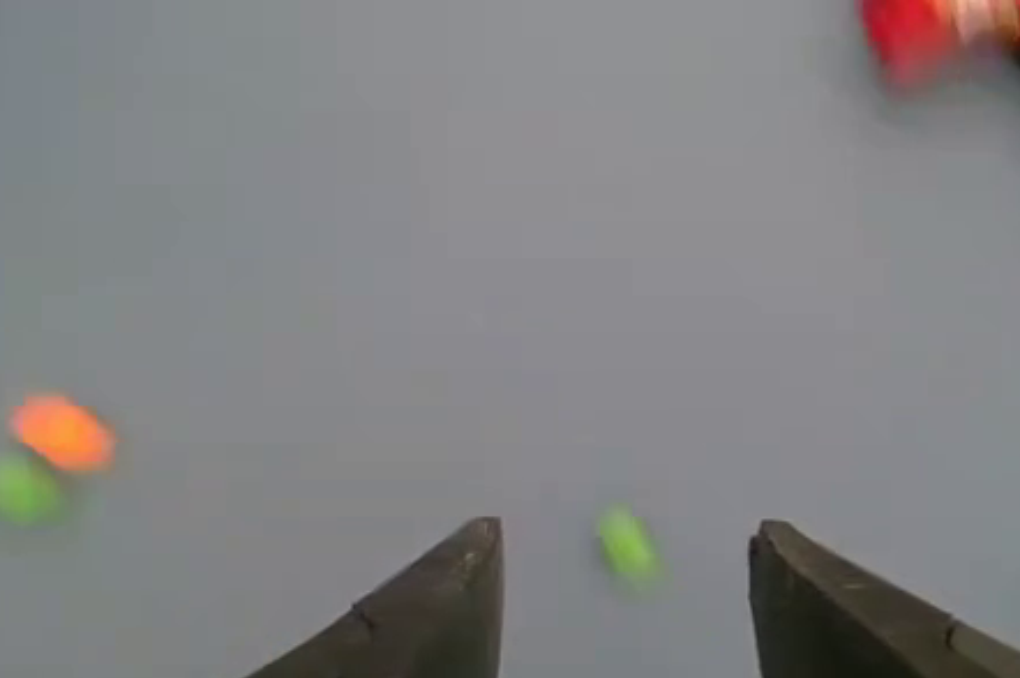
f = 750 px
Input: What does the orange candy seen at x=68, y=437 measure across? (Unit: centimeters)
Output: Best guess: 1.6 cm.
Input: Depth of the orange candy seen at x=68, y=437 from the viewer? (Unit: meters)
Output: 0.195 m.
